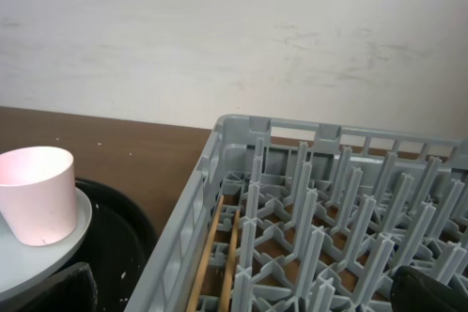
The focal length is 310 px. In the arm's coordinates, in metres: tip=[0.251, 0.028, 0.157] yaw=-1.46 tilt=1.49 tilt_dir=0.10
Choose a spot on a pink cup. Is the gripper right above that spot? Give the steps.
Pink cup: at (27, 175)
Spot straight below the gripper: below the image
Offset right in the image ≈ -0.218 m
Offset up in the image ≈ 0.209 m
Image right, in the arm's axes = (cos(yaw), sin(yaw)) = (cos(-1.46), sin(-1.46)) = (0.111, -0.994)
Image up, in the arm's axes = (-sin(yaw), cos(yaw)) = (0.994, 0.111)
Move = offset right · image right + offset up · image up = -0.218 · (0.111, -0.994) + 0.209 · (0.994, 0.111) = (0.184, 0.240) m
New position = tip + move = (0.251, 0.028) + (0.184, 0.240) = (0.435, 0.268) m
Length of the move = √(0.184² + 0.240²) = 0.302 m
Lined up (within 0.02 m)? 0.302 ≥ 0.02, so no
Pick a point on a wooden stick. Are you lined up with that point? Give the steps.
Wooden stick: at (192, 304)
Spot straight below the gripper: below the image
Offset right in the image ≈ -0.030 m
Offset up in the image ≈ 0.101 m
Image right, in the arm's axes = (cos(yaw), sin(yaw)) = (cos(-1.46), sin(-1.46)) = (0.111, -0.994)
Image up, in the arm's axes = (-sin(yaw), cos(yaw)) = (0.994, 0.111)
Move = offset right · image right + offset up · image up = -0.030 · (0.111, -0.994) + 0.101 · (0.994, 0.111) = (0.097, 0.041) m
New position = tip + move = (0.251, 0.028) + (0.097, 0.041) = (0.348, 0.069) m
Length of the move = √(0.097² + 0.041²) = 0.105 m
Lined up (within 0.02 m)? 0.105 ≥ 0.02, so no
